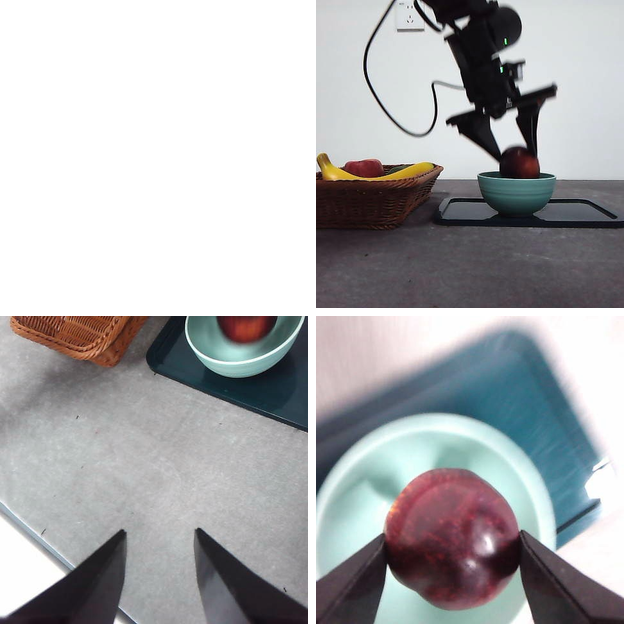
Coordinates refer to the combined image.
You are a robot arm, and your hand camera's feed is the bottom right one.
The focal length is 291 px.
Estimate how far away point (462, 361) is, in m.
0.222
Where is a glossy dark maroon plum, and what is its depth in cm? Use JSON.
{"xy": [452, 556], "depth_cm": 10.0}
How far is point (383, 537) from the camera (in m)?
0.115
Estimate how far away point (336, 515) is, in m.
0.157
